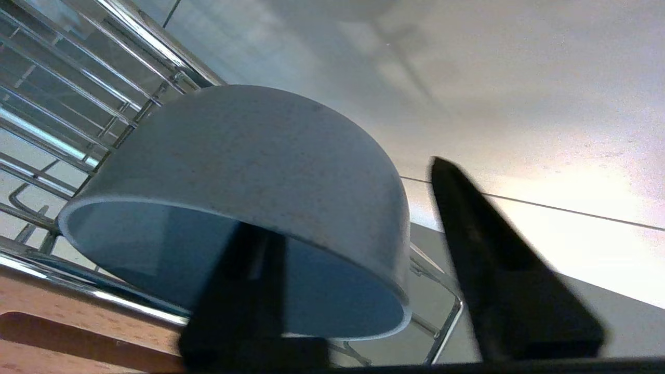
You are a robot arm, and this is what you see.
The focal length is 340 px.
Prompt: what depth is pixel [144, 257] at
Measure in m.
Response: 0.164 m.

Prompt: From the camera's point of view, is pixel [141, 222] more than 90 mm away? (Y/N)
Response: Y.

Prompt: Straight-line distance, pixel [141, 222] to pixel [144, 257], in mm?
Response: 18 mm.

